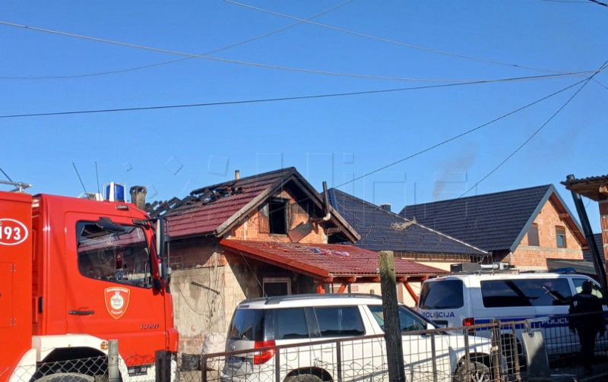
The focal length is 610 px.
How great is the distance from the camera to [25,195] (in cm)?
703

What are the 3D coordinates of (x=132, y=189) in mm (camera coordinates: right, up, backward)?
(-2705, 24, -9602)

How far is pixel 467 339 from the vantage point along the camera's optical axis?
26.5 feet

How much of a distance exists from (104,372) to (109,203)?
2352 millimetres

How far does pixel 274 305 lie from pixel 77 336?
278cm

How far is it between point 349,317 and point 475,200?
25.3 m

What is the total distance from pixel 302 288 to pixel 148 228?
30.0 feet

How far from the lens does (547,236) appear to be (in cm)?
3005

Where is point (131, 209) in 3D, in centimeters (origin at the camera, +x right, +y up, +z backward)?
(-238, -25, -841)

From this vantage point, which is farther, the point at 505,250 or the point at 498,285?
the point at 505,250

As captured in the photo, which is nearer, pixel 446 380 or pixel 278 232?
pixel 446 380

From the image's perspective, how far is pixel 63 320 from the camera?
7168 millimetres

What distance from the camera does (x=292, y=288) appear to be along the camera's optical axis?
17.0m

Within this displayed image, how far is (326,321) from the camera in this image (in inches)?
356

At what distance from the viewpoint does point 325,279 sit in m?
14.1

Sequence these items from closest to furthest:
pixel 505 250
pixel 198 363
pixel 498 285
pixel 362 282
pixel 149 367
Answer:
1. pixel 198 363
2. pixel 149 367
3. pixel 498 285
4. pixel 362 282
5. pixel 505 250

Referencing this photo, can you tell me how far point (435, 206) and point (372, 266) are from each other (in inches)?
771

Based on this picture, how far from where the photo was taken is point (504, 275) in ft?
42.9

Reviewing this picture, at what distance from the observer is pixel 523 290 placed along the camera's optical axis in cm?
1308

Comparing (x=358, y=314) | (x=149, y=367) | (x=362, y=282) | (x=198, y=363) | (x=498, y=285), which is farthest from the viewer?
(x=362, y=282)

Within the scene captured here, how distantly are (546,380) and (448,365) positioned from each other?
1277 millimetres

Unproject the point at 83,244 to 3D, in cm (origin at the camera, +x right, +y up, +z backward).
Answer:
(-276, -67, -763)

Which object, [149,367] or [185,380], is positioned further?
[185,380]
